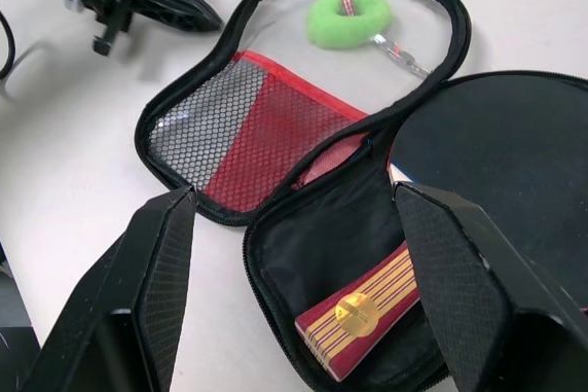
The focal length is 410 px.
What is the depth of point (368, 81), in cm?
30.1
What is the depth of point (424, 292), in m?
0.091
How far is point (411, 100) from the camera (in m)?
0.273
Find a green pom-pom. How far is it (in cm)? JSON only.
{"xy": [333, 29], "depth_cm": 32.4}
